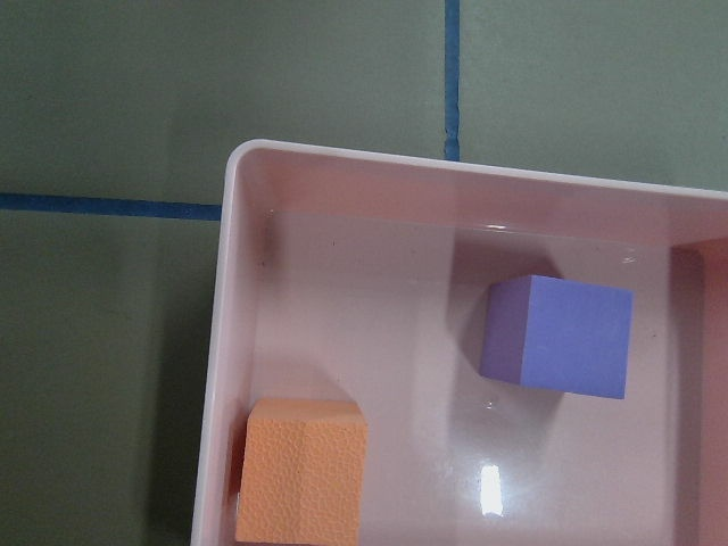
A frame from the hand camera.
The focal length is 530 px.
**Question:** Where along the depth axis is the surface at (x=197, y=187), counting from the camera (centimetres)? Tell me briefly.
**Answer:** The range from the camera to the surface at (x=197, y=187) is 33.2 centimetres.

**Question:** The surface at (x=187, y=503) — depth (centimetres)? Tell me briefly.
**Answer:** Seen from the camera, the surface at (x=187, y=503) lies at a depth of 31.7 centimetres.

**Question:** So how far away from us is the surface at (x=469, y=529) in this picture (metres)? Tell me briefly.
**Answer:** From where the picture was taken, the surface at (x=469, y=529) is about 0.334 metres away.

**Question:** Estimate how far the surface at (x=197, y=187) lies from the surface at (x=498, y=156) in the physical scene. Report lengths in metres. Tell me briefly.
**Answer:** The 3D distance between the surface at (x=498, y=156) and the surface at (x=197, y=187) comes to 0.199 metres.

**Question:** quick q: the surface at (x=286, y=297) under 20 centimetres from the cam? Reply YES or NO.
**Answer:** NO.

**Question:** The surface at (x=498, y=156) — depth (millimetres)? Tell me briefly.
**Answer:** Seen from the camera, the surface at (x=498, y=156) lies at a depth of 359 millimetres.

